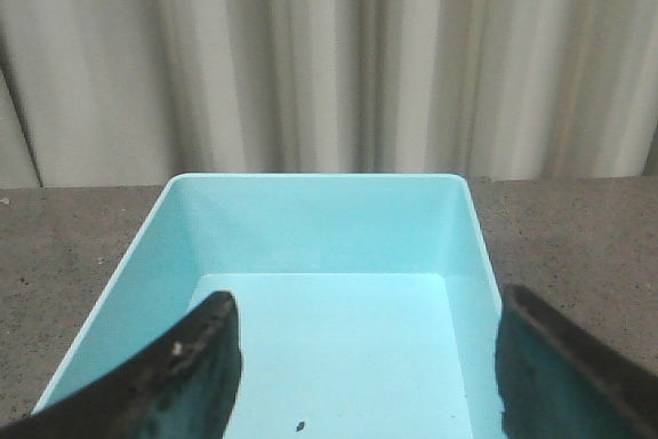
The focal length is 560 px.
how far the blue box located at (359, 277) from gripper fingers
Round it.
16 in
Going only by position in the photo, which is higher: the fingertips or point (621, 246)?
point (621, 246)
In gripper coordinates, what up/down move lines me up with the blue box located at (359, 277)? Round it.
down 7 in
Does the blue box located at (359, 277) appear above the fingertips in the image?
yes
